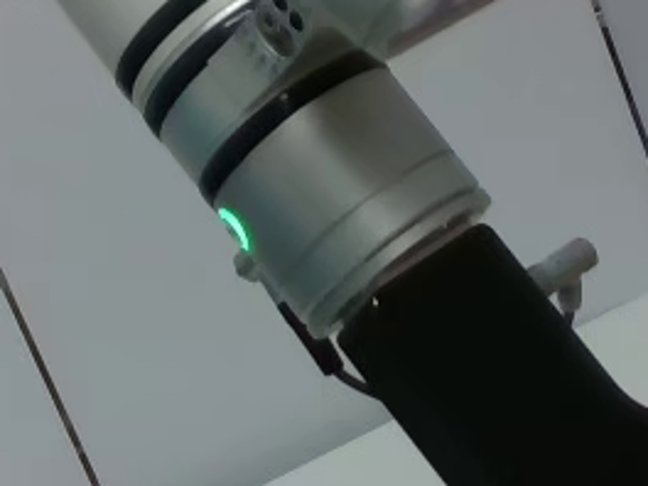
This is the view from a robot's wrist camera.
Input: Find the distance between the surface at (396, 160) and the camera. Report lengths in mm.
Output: 354
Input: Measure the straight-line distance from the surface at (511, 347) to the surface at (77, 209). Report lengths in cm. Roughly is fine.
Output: 55
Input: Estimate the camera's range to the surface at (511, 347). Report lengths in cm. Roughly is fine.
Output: 35
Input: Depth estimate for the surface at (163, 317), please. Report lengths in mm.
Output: 877
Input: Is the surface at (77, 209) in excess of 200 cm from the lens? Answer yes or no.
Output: No.
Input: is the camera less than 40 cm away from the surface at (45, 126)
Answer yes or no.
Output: No.
